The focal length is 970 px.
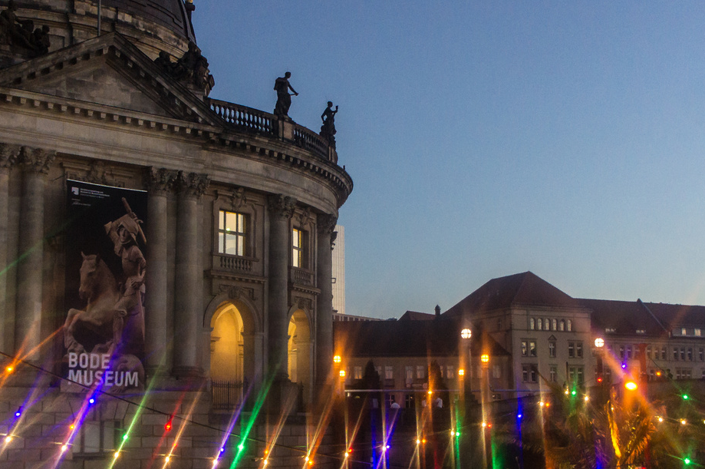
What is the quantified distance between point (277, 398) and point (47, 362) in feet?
30.6

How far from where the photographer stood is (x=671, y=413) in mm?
47258

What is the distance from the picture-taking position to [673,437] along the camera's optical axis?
38756mm

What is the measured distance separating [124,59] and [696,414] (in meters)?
32.6

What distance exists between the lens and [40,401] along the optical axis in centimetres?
3030

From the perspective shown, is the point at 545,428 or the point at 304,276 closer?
the point at 545,428

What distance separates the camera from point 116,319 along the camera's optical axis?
31854mm

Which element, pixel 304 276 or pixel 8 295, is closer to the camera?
pixel 8 295

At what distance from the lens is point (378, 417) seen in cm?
4133

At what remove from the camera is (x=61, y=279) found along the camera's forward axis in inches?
1258

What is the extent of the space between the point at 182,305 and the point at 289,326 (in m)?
6.69

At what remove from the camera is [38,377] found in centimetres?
3056

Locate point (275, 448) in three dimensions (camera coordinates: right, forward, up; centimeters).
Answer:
(-286, 3549, -789)

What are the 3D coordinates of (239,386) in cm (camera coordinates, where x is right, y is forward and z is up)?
(-431, 3681, -580)

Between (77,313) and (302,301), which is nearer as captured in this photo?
(77,313)

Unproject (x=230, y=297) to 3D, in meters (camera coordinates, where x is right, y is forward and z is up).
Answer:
(-4.73, 37.53, -2.44)

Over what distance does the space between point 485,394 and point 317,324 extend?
11.4 meters

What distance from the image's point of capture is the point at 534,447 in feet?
148

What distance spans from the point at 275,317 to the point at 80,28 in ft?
49.7

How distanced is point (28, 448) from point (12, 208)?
310 inches

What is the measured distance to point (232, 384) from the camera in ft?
121
